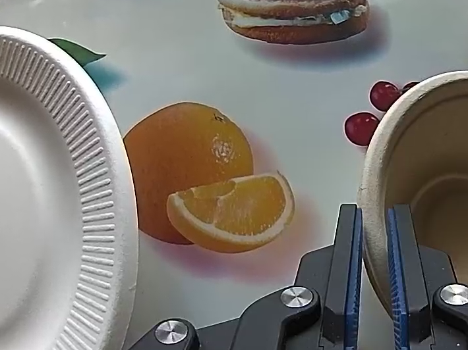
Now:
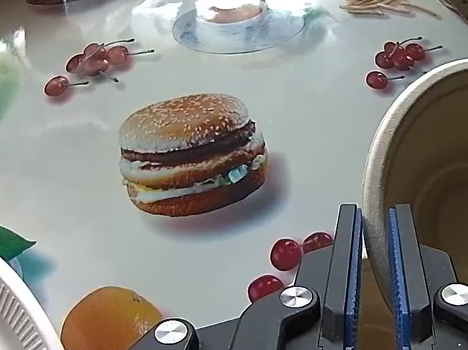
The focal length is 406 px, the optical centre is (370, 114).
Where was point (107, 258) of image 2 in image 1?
[190, 74]
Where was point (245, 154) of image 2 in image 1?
[347, 2]
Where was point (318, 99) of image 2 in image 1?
out of view
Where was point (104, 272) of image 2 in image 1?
[185, 86]
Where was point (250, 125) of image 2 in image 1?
out of view
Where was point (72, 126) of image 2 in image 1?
out of view
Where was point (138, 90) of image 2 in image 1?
out of view
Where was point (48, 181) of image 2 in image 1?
out of view
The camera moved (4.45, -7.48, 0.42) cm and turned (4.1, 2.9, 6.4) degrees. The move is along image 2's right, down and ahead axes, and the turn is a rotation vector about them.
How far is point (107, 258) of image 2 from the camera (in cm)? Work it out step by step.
In image 1: (190, 74)
Lens distortion: too large to triangulate
Estimated depth ~ 17.7 cm
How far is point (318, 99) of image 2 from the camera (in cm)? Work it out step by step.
In image 1: out of view, so can't triangulate
Estimated depth ~ 29.2 cm
